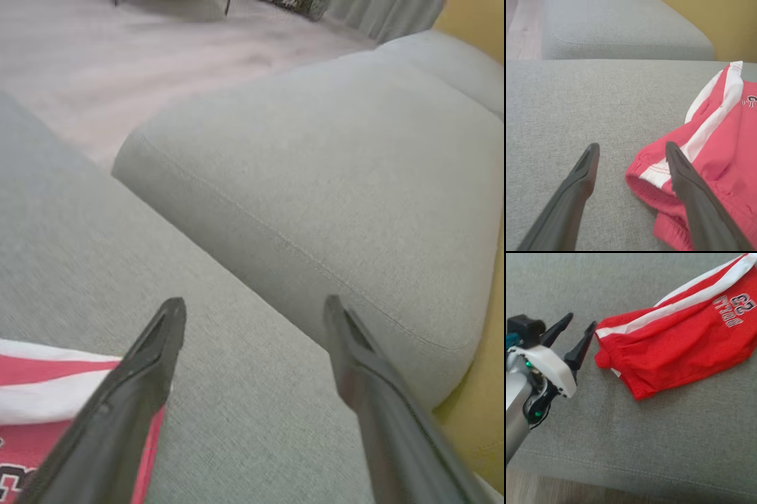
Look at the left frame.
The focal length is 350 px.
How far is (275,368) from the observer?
25.0 cm

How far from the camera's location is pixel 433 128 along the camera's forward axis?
29.72 inches

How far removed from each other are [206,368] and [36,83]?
1226 mm

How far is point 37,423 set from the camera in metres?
0.167

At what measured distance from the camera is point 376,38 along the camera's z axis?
121.01 inches

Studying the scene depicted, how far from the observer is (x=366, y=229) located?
0.448 metres

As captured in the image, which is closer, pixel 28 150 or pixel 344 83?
pixel 28 150

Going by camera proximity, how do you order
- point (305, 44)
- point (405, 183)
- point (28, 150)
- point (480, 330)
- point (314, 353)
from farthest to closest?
1. point (305, 44)
2. point (405, 183)
3. point (480, 330)
4. point (28, 150)
5. point (314, 353)

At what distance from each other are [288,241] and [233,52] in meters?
1.684

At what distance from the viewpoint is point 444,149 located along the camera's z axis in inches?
27.22

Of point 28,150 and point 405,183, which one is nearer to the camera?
point 28,150

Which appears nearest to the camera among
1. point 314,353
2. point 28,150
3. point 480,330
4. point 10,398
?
point 10,398

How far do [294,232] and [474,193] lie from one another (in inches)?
15.91

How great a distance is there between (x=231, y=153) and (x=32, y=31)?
4.356 ft

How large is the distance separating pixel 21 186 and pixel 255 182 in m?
0.259

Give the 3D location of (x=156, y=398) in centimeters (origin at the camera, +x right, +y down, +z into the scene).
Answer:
(-2.3, 3.5, 8.0)

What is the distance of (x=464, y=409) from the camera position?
409 millimetres

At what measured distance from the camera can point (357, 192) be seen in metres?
0.486

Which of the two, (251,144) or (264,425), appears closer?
(264,425)

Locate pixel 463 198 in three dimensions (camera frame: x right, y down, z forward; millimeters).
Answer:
(357, -90, 590)

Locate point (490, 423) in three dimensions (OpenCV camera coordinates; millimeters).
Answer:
(270, 194, 370)

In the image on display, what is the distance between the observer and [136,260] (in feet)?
0.920

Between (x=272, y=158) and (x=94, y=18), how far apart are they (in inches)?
61.49
